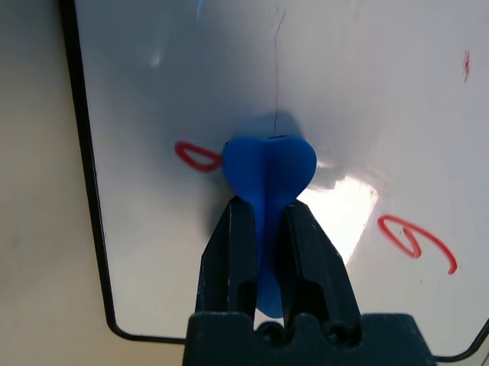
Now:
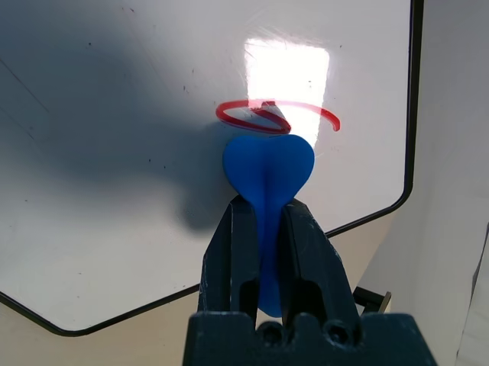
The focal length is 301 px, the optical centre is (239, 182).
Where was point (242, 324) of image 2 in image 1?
on the gripper
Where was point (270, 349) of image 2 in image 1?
on the gripper
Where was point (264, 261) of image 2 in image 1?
on the gripper
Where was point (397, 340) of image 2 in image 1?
on the gripper
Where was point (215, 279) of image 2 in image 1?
on the gripper
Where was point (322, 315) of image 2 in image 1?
on the gripper
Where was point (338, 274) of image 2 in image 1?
on the gripper
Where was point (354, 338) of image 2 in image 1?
on the gripper
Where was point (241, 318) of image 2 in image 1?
on the gripper
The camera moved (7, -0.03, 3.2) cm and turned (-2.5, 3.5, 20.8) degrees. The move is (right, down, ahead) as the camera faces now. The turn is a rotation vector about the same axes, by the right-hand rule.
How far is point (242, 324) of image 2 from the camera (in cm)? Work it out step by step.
Match in image 1: it moves with the camera, so can't triangulate
Depth ≈ 6.1 cm
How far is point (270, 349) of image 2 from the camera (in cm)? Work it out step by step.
Match in image 1: it moves with the camera, so can't triangulate
Depth ≈ 5.7 cm
